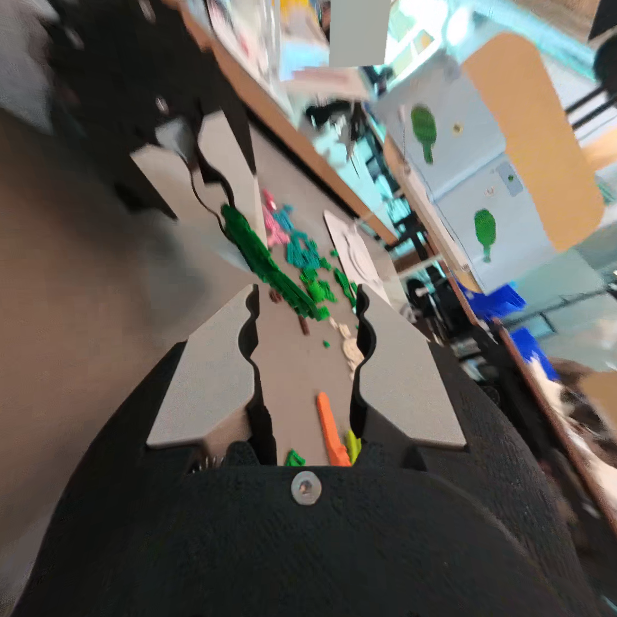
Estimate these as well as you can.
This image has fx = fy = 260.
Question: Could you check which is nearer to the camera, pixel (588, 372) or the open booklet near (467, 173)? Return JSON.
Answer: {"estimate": "open booklet near (467, 173)"}

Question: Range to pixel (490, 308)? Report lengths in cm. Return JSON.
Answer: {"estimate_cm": 161.5}

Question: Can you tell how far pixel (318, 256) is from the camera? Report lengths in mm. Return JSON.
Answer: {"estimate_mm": 416}

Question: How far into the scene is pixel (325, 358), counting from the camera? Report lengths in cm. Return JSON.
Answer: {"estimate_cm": 31.3}

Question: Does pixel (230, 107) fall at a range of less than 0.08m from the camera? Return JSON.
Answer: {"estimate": false}

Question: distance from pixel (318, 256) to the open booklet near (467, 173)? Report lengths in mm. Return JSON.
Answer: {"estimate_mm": 273}

